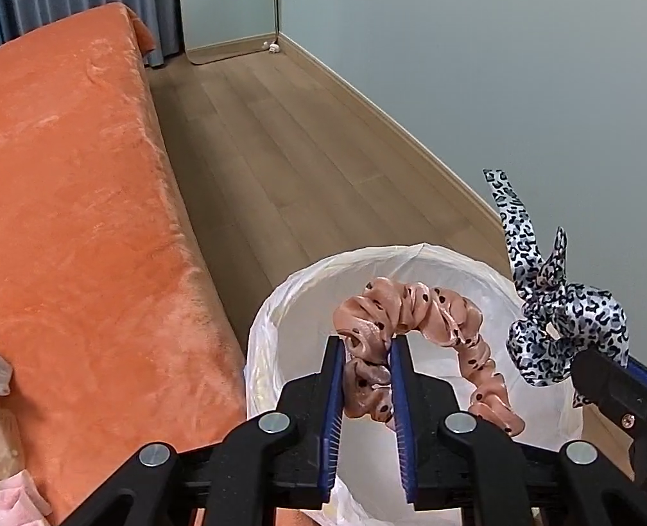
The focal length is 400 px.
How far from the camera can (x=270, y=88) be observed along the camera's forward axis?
4.999 ft

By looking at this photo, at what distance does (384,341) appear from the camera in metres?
0.115

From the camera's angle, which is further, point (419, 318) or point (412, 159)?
point (412, 159)

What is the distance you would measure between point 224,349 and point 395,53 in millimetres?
1126

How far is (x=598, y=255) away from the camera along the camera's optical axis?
0.759 meters

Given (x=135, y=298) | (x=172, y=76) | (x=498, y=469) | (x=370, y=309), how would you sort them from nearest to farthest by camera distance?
1. (x=498, y=469)
2. (x=370, y=309)
3. (x=135, y=298)
4. (x=172, y=76)

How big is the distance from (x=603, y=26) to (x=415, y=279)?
677 millimetres

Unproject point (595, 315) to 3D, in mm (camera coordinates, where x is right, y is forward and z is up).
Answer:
(98, 119, -20)

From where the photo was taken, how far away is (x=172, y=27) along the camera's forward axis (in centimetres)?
155.9

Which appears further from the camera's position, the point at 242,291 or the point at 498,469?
the point at 242,291

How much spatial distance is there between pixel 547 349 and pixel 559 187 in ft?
2.730

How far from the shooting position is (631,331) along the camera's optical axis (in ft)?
2.368

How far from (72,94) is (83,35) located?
1.339 ft

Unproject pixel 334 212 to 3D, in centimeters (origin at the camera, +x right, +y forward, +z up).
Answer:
(2.9, 109.2, 13.8)

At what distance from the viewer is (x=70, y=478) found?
224mm

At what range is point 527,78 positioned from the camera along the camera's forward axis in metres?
0.751

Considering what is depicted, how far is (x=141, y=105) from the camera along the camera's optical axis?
580 mm

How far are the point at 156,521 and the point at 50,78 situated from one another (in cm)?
90.0

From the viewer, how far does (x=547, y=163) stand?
2.634 ft

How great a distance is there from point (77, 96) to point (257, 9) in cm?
149.7

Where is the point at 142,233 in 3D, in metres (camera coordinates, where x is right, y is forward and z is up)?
(-0.190, 0.384, 0.029)

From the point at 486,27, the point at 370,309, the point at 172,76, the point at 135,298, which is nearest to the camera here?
the point at 370,309
